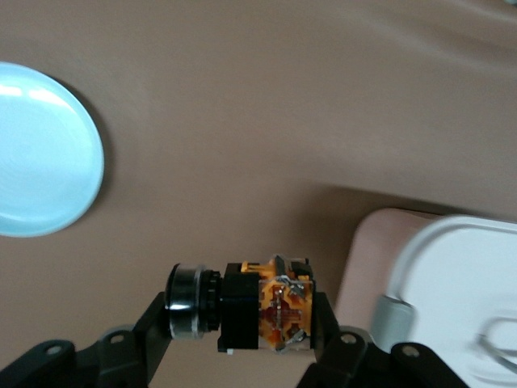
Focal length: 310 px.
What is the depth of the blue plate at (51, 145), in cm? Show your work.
Physical size ≈ 16.9 cm
Edges: (51, 79), (51, 232)
Size in pixels = 232 - 79 = 153 px
Distance from the camera = focal length · physical size / size in pixels = 310 · 16.9 / 153 = 34.2 cm
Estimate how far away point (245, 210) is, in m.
0.401
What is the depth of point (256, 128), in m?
0.382
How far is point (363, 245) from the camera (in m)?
0.398
